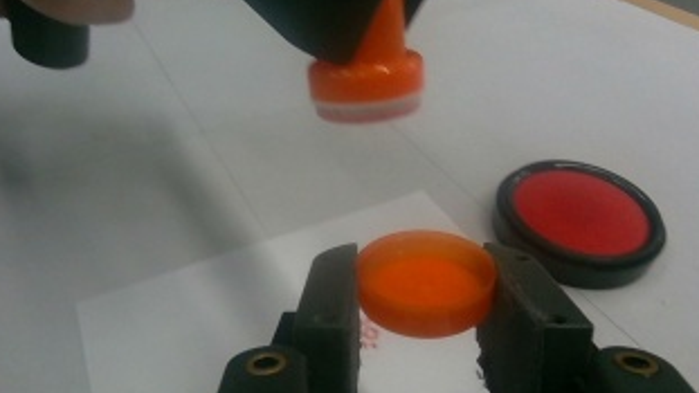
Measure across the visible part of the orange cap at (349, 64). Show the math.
Physical span ≈ 2.2 cm
Edge pixels: (308, 77), (405, 49)
Apparent span = √((405 - 308)² + (77 - 49)²) = 101 px
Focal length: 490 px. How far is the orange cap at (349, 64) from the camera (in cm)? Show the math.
Depth = focal length × physical span / apparent span = 490 × 2.2 / 101 = 10.7 cm
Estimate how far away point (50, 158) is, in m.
0.231
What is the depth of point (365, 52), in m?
0.103
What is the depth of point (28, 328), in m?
0.166
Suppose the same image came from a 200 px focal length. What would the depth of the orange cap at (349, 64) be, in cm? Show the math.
Depth = focal length × physical span / apparent span = 200 × 2.2 / 101 = 4.4 cm
